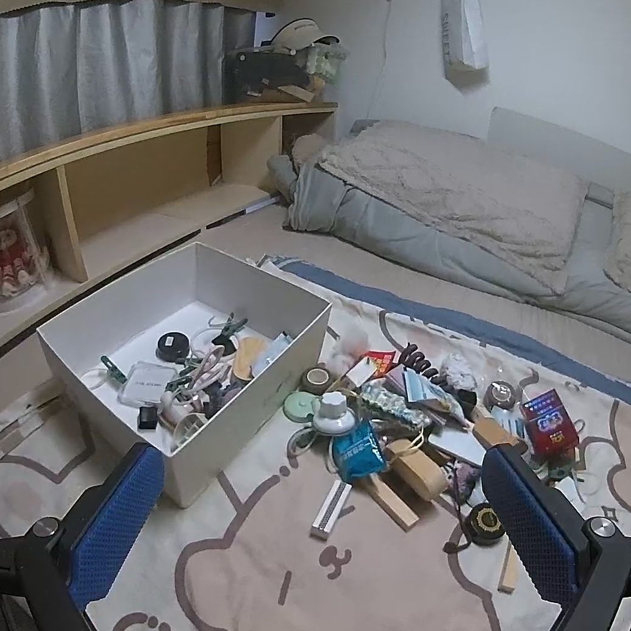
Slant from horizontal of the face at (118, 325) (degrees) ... 83
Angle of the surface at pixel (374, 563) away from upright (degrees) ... 90
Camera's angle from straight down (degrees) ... 57
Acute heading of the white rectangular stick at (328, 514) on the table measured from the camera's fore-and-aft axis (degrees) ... 23
